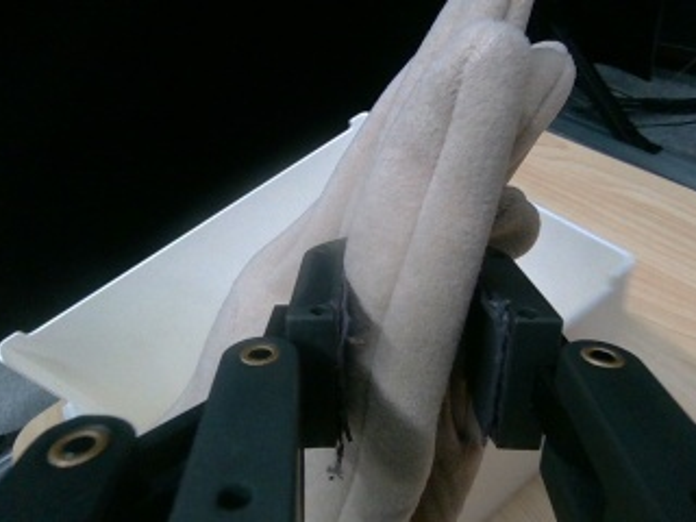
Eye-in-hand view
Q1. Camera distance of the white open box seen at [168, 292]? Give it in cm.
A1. 32.7

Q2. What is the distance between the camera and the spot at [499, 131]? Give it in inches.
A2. 3.0

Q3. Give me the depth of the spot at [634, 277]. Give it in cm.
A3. 35.1

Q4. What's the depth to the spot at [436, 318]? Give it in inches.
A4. 3.1

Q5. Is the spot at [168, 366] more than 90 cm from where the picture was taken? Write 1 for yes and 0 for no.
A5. 0

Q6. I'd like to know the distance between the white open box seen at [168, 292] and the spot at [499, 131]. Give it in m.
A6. 0.294

